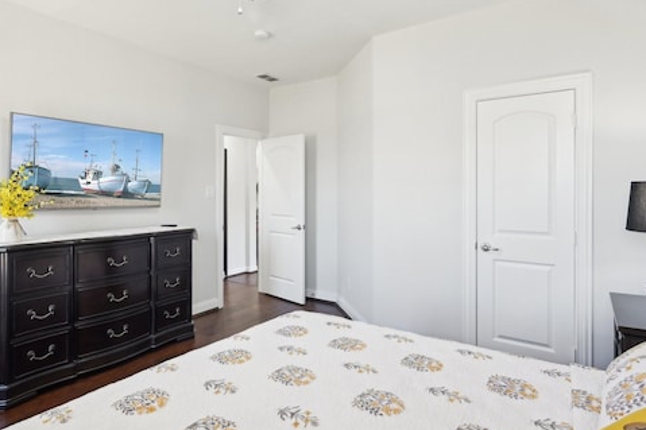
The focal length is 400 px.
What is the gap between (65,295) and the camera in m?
2.61

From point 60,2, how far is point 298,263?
10.9 feet

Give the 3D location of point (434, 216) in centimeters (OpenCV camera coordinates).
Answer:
(86, 0, 318)

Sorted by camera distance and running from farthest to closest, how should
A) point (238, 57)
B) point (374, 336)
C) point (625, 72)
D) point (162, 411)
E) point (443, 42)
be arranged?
point (238, 57) → point (443, 42) → point (625, 72) → point (374, 336) → point (162, 411)

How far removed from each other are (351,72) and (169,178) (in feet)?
6.99

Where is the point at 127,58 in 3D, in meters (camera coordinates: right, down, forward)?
(-1.75, -1.40, 3.35)

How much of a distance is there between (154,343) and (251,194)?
334cm

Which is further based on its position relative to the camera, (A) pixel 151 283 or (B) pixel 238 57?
(B) pixel 238 57

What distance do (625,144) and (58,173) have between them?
386 cm

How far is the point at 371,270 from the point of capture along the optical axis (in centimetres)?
356

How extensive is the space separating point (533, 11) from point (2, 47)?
3670mm

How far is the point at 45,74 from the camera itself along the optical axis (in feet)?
9.18

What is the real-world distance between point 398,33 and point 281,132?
7.01ft

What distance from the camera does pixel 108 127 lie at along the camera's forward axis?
10.4ft

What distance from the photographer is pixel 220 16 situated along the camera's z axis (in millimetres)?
2871

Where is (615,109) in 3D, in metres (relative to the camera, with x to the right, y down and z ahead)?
(1.80, -0.66, 2.53)

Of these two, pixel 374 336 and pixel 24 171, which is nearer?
pixel 374 336

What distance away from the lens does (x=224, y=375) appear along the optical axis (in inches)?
58.0

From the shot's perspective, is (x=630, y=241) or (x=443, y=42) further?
(x=443, y=42)

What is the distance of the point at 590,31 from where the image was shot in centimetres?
255

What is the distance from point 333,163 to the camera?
4610 mm

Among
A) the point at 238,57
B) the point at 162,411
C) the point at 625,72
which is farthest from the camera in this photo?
the point at 238,57

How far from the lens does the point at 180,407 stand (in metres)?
1.26
